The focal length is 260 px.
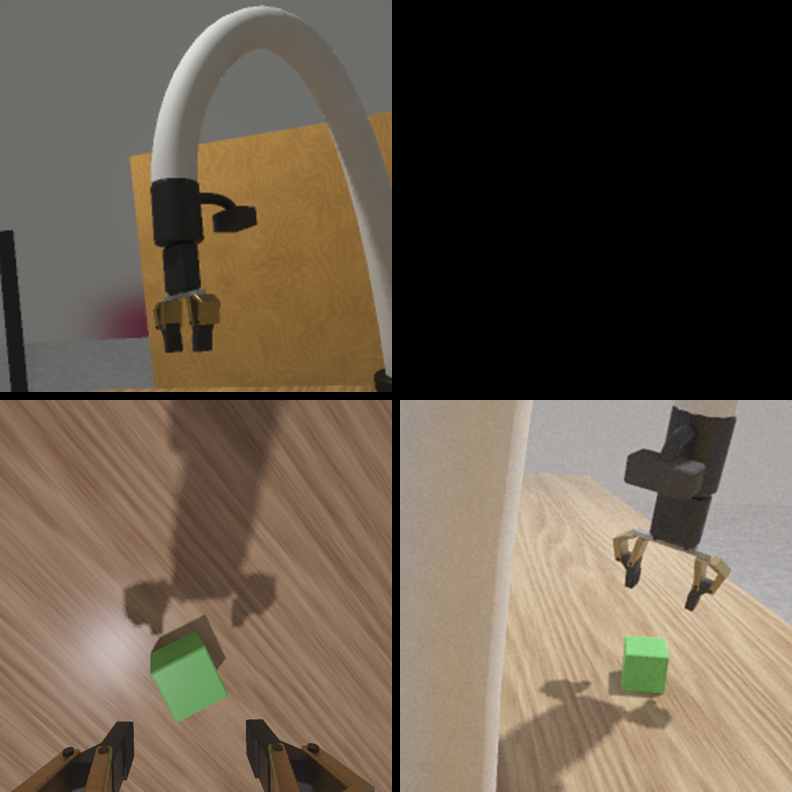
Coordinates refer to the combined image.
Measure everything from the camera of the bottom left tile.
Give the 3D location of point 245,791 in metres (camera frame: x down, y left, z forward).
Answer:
(0.211, -0.053, 0.282)

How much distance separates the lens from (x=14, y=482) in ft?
0.683

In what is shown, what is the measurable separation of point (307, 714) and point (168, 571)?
0.214m

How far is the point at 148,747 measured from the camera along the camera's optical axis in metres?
0.257

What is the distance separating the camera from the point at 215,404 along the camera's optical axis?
0.229 metres

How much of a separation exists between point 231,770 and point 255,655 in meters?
0.127

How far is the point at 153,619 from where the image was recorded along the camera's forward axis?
0.242 metres

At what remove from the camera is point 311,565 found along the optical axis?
0.862 feet

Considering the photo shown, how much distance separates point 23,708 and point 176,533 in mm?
215

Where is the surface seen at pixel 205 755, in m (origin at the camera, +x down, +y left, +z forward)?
(0.166, -0.009, 0.269)

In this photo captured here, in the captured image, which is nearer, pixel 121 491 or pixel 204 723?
pixel 121 491

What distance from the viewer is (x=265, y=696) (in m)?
0.272

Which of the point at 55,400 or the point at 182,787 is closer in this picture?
the point at 55,400

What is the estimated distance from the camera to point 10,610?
22.0 centimetres

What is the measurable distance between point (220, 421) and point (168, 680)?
0.749 feet

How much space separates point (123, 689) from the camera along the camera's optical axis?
0.805 ft
